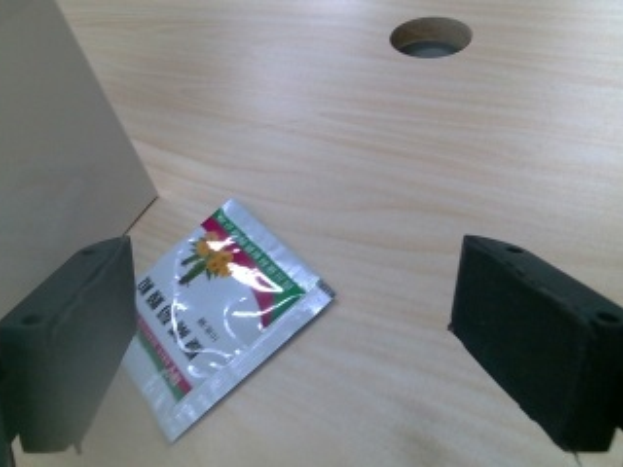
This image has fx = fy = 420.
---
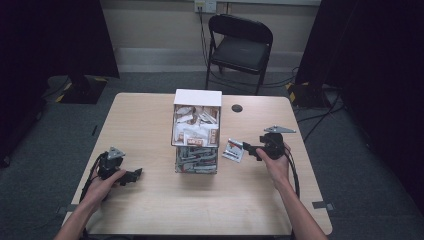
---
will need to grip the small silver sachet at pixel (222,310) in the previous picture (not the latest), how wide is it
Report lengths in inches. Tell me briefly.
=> Looks like 3.2 inches.
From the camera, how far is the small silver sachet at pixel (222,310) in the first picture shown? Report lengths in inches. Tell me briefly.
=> Looks like 6.8 inches.
